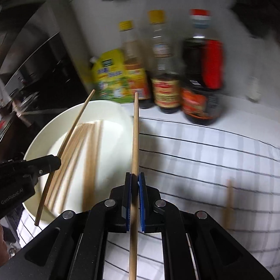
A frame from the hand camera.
- Distance from camera to point (x=187, y=137) minus distance to the white checked cloth at pixel (x=219, y=163): what is it, in centimeters? Digits only.
= 4
- closest to cam between point (x=214, y=70) and point (x=167, y=60)?
= point (x=214, y=70)
- How much is the distance from the white checked cloth at pixel (x=219, y=163) to point (x=232, y=105), in centimeters? Digits only.
= 20
- What distance is point (x=185, y=165) from the camera at, in centimeters? Digits only.
= 24
- I'd like to know the distance between point (x=47, y=135) and point (x=167, y=60). (Unit: centimeters) Digits only.
= 35
